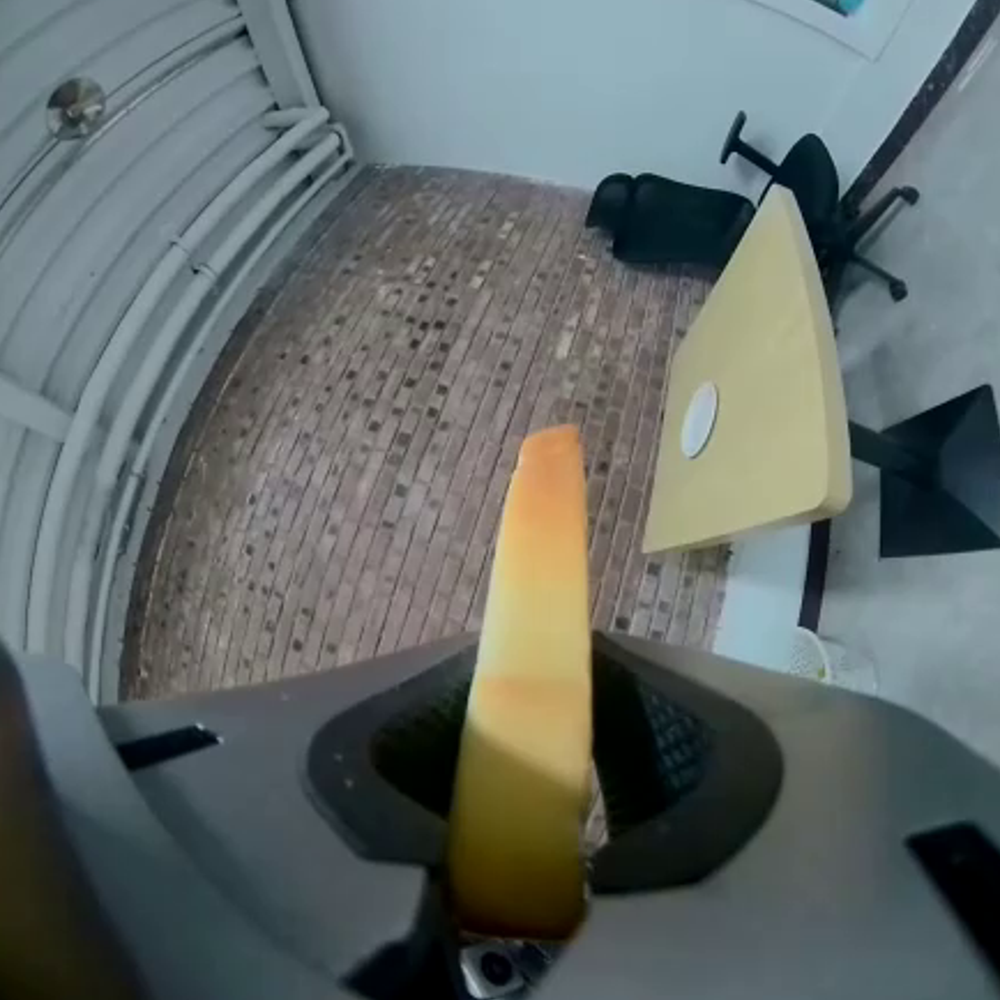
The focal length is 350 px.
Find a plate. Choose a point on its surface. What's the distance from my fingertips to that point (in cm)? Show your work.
Where the fingertips would meet: at (524, 632), depth: about 10.7 cm
Plate: at (701, 422), depth: about 65.8 cm
Forward = object depth - fingertip depth = 65.8 - 10.7 = 55.1 cm
Right of the fingertips: about 31.8 cm
Down from the fingertips: about -14.5 cm
Straight-line distance = sqrt(forward^2 + right^2 + down^2) = sqrt(55.1^2 + 31.8^2 + (-14.5)^2) = 65.2 cm
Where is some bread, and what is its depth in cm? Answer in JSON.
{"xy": [524, 648], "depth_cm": 8.2}
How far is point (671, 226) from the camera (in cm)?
122.4
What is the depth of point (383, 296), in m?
1.284
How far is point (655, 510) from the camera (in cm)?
84.8
